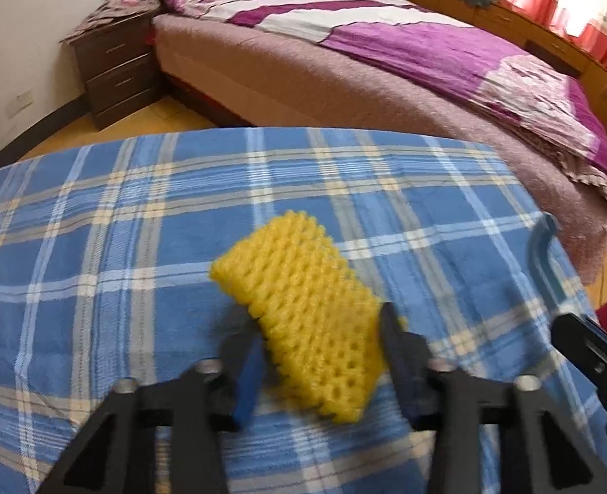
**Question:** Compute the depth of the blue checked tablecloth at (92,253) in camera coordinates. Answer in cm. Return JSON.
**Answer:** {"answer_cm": 14.2}

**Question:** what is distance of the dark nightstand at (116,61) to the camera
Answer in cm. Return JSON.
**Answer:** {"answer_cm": 98.0}

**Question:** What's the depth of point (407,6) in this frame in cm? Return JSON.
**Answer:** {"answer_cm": 140.2}

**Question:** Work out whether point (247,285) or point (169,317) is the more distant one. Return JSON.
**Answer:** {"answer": "point (169,317)"}

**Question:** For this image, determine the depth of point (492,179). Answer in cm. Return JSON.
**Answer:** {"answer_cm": 21.4}

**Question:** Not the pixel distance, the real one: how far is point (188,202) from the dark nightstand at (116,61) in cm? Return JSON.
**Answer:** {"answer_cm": 143.3}

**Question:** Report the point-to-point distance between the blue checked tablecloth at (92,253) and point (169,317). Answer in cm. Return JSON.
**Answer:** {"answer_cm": 6.9}

